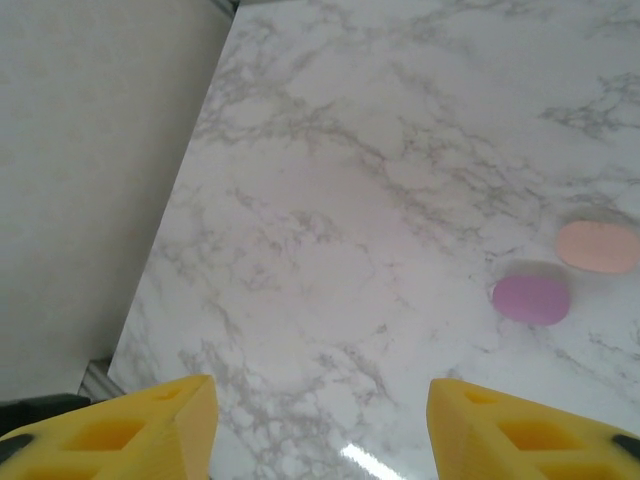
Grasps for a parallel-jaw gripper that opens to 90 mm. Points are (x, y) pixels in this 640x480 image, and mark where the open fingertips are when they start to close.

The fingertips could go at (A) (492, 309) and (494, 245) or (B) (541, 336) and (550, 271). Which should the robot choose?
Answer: B

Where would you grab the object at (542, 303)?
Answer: [[527, 335], [535, 267]]

